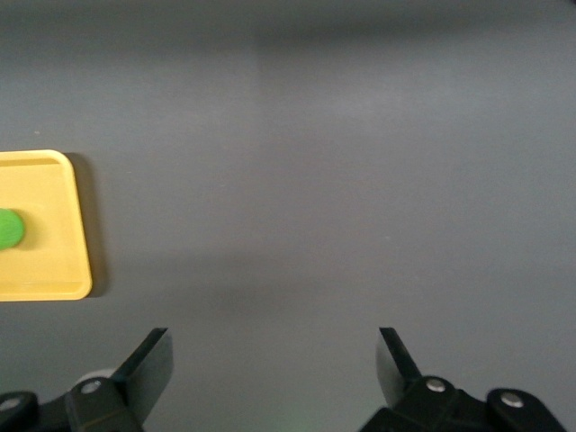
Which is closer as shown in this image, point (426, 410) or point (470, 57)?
point (426, 410)

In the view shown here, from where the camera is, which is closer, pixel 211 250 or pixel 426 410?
pixel 426 410

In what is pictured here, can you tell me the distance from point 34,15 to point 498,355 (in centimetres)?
96.7

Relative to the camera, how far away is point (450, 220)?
57.1 cm

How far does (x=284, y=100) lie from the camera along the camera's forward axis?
1.820 ft

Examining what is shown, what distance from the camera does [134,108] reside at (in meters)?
0.575

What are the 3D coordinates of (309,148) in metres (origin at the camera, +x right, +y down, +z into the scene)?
(0.031, -0.111, 0.566)

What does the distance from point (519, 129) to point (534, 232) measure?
0.558ft

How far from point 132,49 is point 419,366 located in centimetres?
73.1

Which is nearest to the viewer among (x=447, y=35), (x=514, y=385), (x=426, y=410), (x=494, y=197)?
(x=426, y=410)

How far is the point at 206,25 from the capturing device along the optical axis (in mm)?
543

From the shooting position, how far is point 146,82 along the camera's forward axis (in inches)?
22.25

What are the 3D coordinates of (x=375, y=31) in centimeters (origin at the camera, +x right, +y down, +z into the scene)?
(13.0, -28.4, 52.7)

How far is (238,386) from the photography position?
0.658 metres

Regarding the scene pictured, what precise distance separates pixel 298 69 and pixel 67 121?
0.401m

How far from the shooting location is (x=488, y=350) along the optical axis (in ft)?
1.998

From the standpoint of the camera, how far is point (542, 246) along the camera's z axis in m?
0.568
